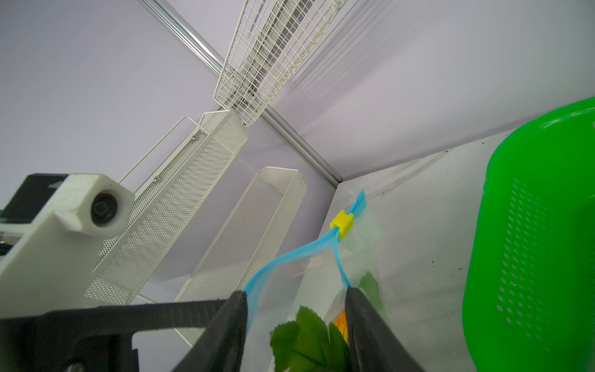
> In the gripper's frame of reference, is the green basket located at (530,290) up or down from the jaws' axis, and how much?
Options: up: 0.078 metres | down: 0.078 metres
down: 0.078 metres
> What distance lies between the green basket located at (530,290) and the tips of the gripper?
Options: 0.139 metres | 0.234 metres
0.234 metres
